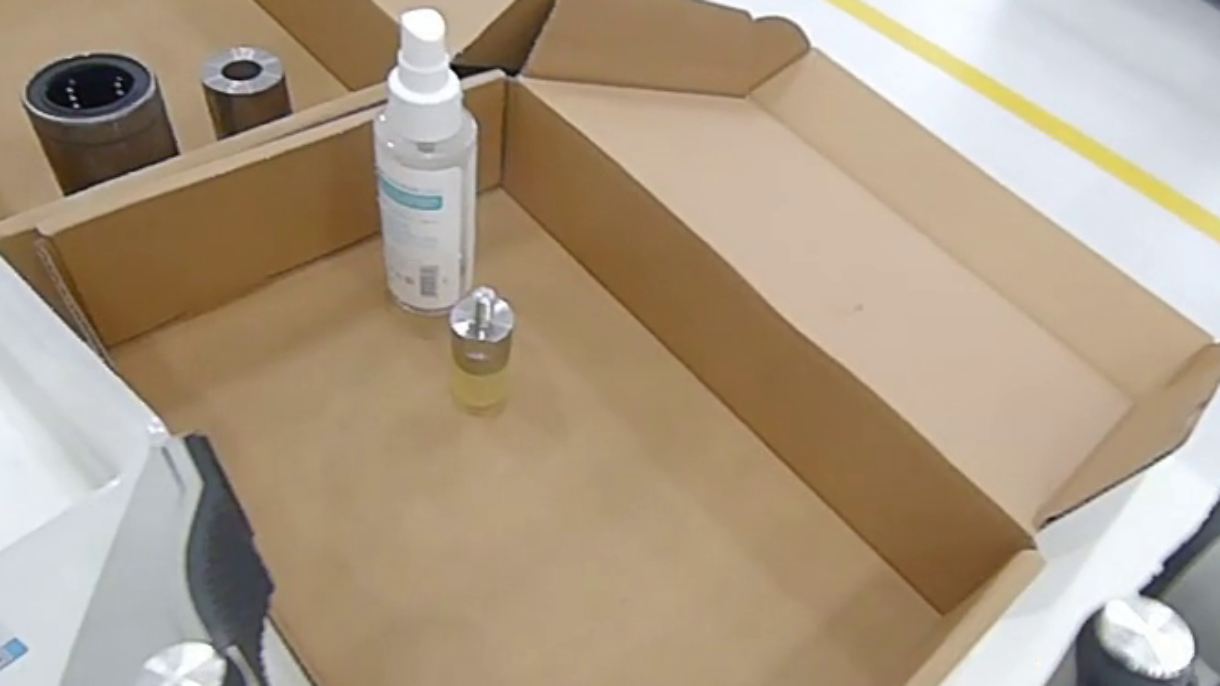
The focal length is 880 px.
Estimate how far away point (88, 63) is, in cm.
37.1
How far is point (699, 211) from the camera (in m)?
0.404
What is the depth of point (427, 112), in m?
0.332
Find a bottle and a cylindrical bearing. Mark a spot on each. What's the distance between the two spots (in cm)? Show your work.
Bottle: pixel (427, 143), depth ≈ 34.0 cm
Cylindrical bearing: pixel (94, 110), depth ≈ 35.3 cm
Difference across the image ≈ 14.5 cm
Depth difference = 35.3 − 34.0 = 1.3 cm
Distance = √(difference across the image² + depth difference²) = √(14.5² + 1.3²) = 14.6 cm
